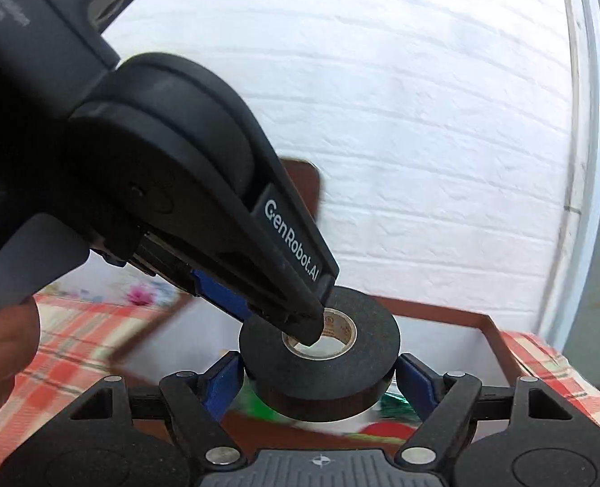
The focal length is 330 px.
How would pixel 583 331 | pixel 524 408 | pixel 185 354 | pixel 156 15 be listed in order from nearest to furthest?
pixel 524 408
pixel 185 354
pixel 156 15
pixel 583 331

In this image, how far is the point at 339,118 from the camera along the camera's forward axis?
1.565ft

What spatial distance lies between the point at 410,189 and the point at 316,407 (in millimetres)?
449

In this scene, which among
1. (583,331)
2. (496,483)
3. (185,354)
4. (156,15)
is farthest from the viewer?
(583,331)

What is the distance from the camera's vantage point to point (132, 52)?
441 millimetres

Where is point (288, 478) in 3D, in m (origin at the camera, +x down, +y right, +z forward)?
(0.040, -0.003, 0.047)

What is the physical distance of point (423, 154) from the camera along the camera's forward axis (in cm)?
49.0

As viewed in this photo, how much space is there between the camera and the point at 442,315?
0.992 feet

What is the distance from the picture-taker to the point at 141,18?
0.427 metres

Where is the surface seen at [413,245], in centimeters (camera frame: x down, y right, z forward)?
(0.1, 18.3, 51.9)

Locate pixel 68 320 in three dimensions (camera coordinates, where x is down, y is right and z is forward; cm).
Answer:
(10.0, -34.2, 39.2)

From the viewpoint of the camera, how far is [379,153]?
0.489 meters

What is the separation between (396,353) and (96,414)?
10.9cm

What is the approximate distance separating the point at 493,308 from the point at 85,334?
2.227 feet

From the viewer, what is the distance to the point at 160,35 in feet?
1.436

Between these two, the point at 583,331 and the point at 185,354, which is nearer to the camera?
the point at 185,354

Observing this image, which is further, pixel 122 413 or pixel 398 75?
pixel 398 75

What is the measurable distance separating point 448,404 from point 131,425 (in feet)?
0.254

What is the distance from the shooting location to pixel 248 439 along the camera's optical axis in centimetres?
15.3

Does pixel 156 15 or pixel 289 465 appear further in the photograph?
pixel 156 15

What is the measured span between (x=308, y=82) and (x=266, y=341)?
1.441 ft

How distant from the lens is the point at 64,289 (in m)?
0.489

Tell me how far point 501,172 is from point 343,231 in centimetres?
30.1
